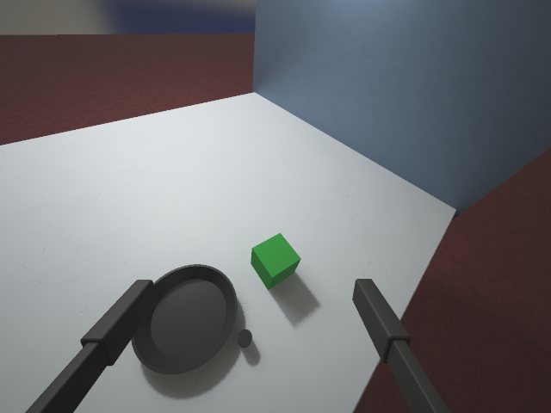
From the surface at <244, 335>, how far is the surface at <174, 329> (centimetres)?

8.4

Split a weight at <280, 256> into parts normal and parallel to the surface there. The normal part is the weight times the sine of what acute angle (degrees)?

90

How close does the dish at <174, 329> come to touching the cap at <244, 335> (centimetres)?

0.8

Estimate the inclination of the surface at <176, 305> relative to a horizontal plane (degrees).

0

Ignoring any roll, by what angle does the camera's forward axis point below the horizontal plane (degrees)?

49

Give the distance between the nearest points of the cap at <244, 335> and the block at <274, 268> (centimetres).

5.6

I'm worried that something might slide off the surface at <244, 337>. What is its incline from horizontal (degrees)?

0

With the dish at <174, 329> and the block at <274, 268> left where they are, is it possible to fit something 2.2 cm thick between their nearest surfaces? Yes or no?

Yes

